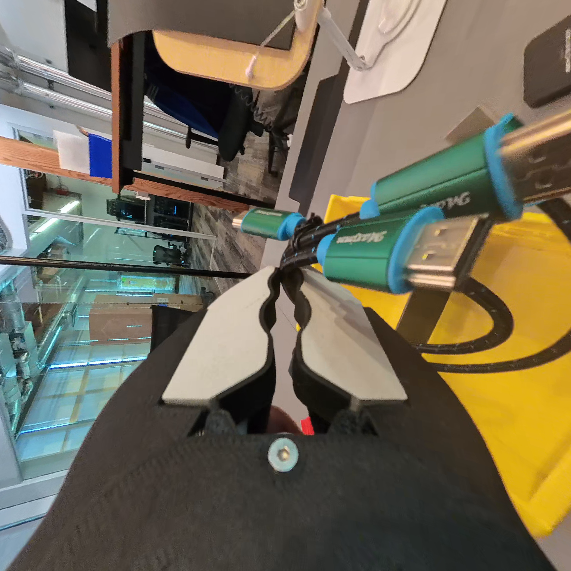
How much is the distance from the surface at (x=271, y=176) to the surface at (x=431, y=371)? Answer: Roughly 254 centimetres
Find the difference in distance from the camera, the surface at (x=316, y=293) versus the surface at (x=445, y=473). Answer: Roughly 5 centimetres
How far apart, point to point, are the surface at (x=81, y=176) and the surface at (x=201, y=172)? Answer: Roughly 179 centimetres
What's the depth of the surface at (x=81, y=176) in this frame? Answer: Roughly 213 centimetres
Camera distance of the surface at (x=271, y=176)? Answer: Roughly 236 centimetres
